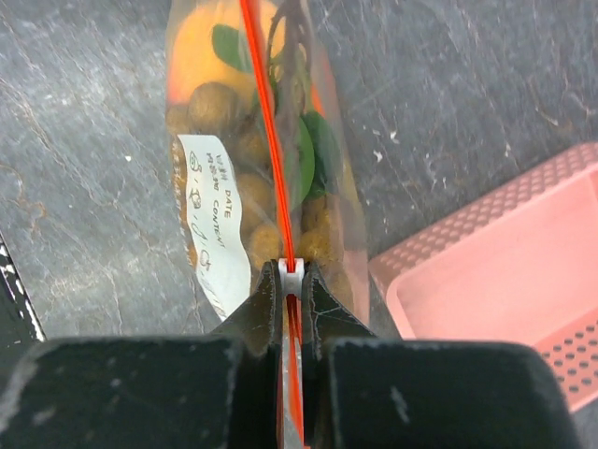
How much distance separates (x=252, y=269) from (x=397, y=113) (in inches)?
10.12

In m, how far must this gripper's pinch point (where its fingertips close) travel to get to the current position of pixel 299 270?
0.020

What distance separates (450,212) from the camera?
38.0 centimetres

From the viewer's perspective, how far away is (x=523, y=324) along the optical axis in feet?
1.354

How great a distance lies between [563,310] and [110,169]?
50.6 cm

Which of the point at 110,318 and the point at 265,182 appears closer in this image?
the point at 265,182

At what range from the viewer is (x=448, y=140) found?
14.46 inches

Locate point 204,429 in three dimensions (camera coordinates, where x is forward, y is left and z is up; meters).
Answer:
(0.030, 0.008, -0.017)

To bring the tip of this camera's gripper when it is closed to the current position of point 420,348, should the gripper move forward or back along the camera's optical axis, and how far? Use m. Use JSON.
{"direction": "back", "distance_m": 0.116}

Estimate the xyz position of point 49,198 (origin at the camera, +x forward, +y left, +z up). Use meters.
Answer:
(0.317, 0.219, 0.024)

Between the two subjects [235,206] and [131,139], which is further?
[131,139]

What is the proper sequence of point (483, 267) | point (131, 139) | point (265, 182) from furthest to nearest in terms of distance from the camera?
point (483, 267), point (131, 139), point (265, 182)

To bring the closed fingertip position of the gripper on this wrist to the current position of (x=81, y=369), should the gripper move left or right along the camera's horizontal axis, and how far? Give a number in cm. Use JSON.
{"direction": "left", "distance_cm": 1.8}

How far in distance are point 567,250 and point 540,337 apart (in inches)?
4.12

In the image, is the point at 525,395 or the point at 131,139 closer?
the point at 525,395

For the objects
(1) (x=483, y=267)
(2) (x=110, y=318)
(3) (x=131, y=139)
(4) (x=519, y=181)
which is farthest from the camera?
(1) (x=483, y=267)

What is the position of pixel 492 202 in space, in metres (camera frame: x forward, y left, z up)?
(0.347, -0.186, 0.022)

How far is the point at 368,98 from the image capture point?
1.142 feet

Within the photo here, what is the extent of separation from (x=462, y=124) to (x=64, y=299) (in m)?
0.420

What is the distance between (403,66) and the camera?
0.348 m

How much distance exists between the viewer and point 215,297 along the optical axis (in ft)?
0.630

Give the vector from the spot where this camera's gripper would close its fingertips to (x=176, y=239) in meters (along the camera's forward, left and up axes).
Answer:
(0.190, 0.113, 0.004)

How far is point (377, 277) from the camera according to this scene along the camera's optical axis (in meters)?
0.337

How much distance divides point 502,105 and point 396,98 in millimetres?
115

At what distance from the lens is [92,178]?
0.320 metres

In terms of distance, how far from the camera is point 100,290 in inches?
13.22

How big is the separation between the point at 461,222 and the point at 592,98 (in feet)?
0.702
